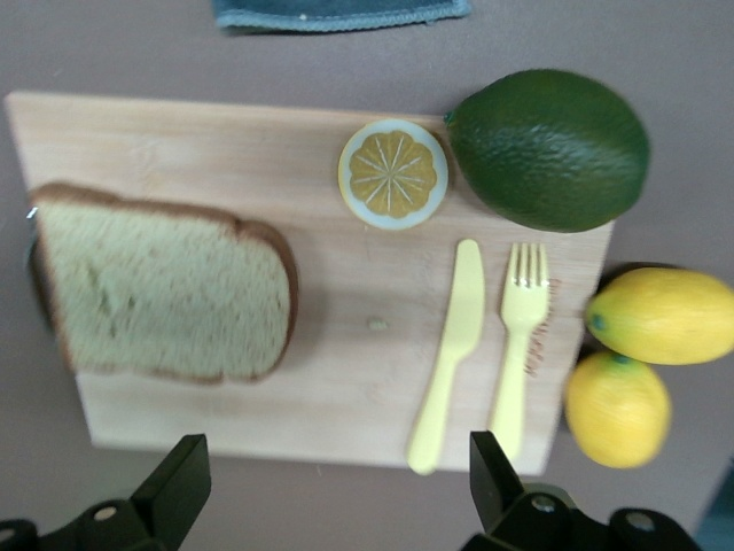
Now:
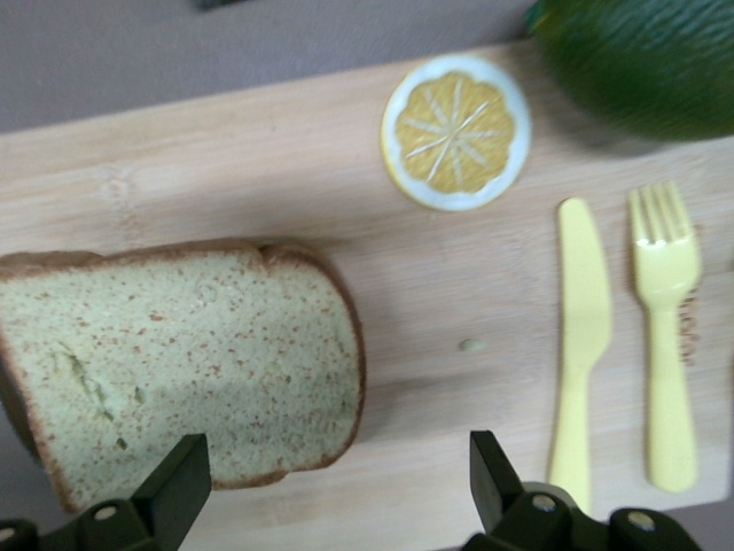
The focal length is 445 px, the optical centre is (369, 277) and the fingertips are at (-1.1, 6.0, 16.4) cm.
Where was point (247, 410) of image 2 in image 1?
[205, 331]
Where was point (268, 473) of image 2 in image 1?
[212, 377]
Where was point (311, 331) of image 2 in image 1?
[259, 289]
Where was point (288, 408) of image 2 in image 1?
[234, 336]
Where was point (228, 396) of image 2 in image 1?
[193, 318]
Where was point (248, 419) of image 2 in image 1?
[204, 337]
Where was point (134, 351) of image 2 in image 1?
[133, 273]
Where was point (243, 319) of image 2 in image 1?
[214, 269]
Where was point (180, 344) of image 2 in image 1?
[166, 276]
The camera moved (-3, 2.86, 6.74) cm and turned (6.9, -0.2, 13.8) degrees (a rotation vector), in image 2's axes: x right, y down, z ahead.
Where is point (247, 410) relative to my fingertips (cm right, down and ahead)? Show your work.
Match in image 1: (205, 331)
Lens distortion: small
Corrected for the turn = (205, 331) rotated by (-6.9, 0.2, -13.8) degrees = (227, 425)
Disparity in x = 227 - 247 = -20 px
Pixels from centre = 227 - 369 = -142 px
Depth = (focal length * move right - pixels from centre * move ahead) / disparity = (445 * (-3) - (-142) * 6.74) / (-20) = (-1335 - (-957.08)) / (-20) = -377.92 / (-20) = 18.9 cm
Right of the camera = (x - centre x) * depth / focal length = (247 - 369) * 18.9 / 445 = -5.2 cm
Down from the camera = (y - centre y) * depth / focal length = (410 - 277) * 18.9 / 445 = 5.6 cm
Offset = (right, down, depth) - fingertips = (-5.2, 5.6, 18.9) - (-1.1, 6.0, 16.4) = (-4.1, -0.4, 2.5) cm
Between the fingers? no
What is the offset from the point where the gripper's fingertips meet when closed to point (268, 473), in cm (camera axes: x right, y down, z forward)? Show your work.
Match in image 1: (212, 377)
Lens distortion: small
Corrected for the turn = (212, 377) rotated by (-6.9, 0.2, -13.8) degrees = (243, 471)
Disparity in x = 243 - 268 = -25 px
Pixels from centre = 243 - 369 = -126 px
Depth = (focal length * move right - pixels from centre * move ahead) / disparity = (445 * (-3) - (-126) * 6.74) / (-25) = (-1335 - (-849.24)) / (-25) = -485.76 / (-25) = 19.4 cm
Right of the camera = (x - centre x) * depth / focal length = (268 - 369) * 19.4 / 445 = -4.4 cm
Down from the camera = (y - centre y) * depth / focal length = (473 - 277) * 19.4 / 445 = 8.5 cm
Offset = (right, down, depth) - fingertips = (-4.4, 8.5, 19.4) - (-1.1, 6.0, 16.4) = (-3.3, 2.5, 3.0) cm
Between the fingers? no
